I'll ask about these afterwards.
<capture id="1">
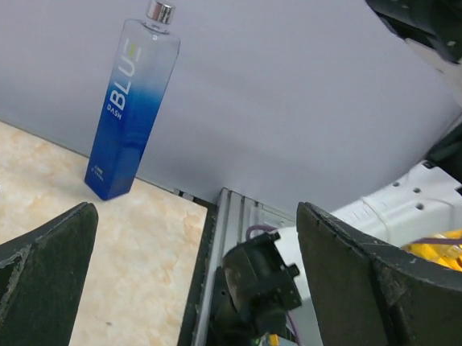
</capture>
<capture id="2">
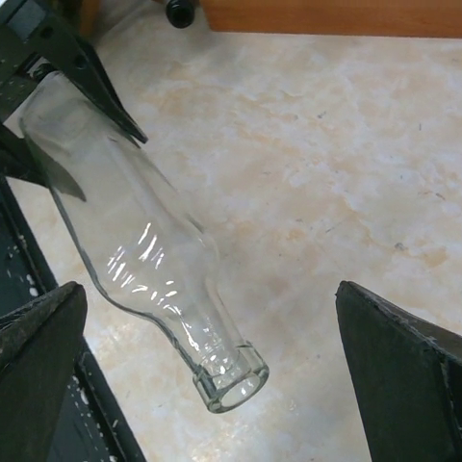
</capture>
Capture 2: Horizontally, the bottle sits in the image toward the left.
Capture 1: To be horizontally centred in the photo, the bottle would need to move right.
